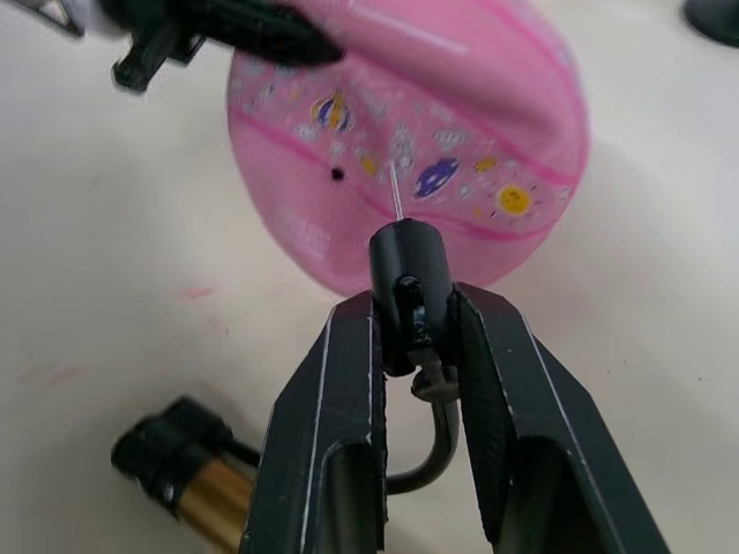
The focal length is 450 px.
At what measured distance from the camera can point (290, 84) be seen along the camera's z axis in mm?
242

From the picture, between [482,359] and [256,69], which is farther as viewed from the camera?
[256,69]

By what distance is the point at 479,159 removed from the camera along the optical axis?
199mm

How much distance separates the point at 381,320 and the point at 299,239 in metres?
0.147

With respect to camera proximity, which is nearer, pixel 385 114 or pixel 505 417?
pixel 505 417

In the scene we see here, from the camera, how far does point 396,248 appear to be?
0.100 meters

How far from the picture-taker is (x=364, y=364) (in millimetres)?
70

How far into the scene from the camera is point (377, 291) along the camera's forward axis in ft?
0.316

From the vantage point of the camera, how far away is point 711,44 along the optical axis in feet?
1.371

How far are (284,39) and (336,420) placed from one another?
21.7cm

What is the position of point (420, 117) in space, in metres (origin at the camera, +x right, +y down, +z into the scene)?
(0.024, -0.073, 0.212)

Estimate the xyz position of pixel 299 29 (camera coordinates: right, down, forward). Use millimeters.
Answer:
(-35, -120, 221)

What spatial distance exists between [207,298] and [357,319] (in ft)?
0.752

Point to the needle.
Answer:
[396,196]

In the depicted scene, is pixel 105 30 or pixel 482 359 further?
pixel 105 30

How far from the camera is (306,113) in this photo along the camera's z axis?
24.1 cm

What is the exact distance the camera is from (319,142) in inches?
9.41
